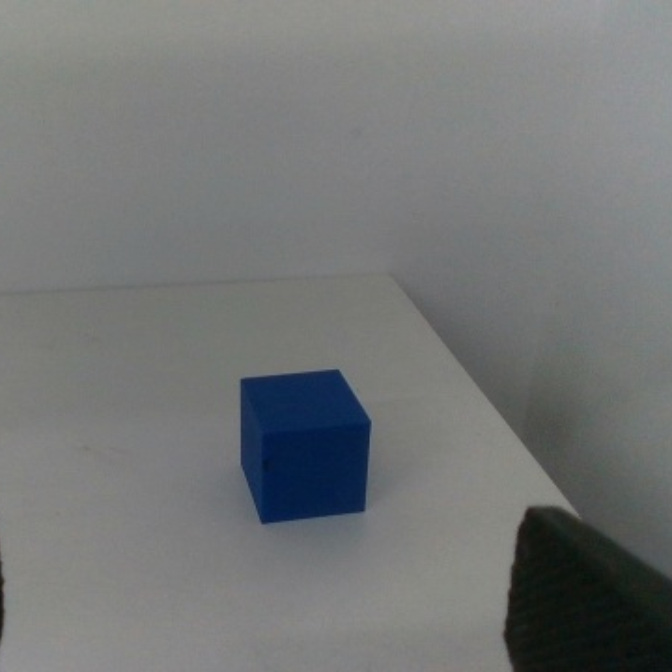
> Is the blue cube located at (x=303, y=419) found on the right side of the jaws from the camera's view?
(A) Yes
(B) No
(A)
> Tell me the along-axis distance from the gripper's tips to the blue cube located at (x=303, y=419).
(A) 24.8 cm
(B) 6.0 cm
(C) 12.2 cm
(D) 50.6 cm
(A)
